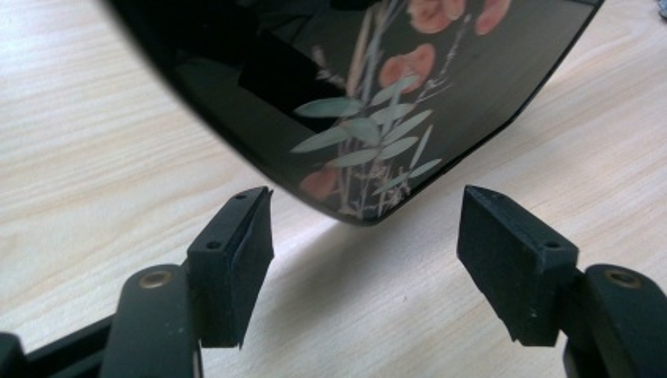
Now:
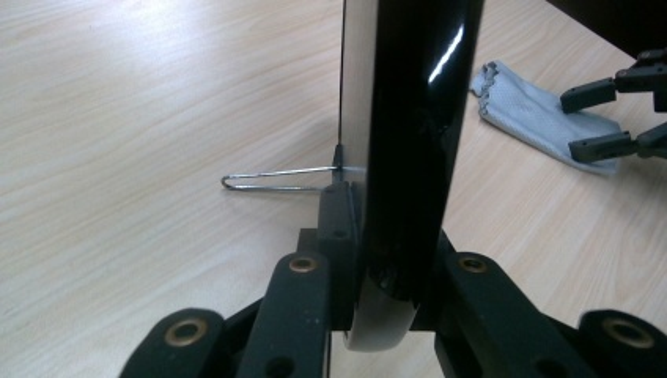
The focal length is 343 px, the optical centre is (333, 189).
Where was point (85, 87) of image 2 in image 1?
out of view
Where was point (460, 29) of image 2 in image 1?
moved
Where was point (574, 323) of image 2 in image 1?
out of view
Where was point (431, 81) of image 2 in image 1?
moved
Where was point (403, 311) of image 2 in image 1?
on the gripper
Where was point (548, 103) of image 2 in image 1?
out of view
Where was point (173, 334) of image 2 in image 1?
on the gripper
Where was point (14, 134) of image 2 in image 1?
out of view
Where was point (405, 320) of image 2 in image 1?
on the gripper
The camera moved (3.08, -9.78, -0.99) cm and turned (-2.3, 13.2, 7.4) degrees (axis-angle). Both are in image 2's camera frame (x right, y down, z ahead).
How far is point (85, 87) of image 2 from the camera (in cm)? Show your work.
In image 1: out of view, so can't triangulate
Estimated depth ≈ 22.7 cm
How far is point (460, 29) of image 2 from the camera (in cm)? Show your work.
In image 1: it moved, so can't triangulate
Estimated depth ≈ 4.9 cm
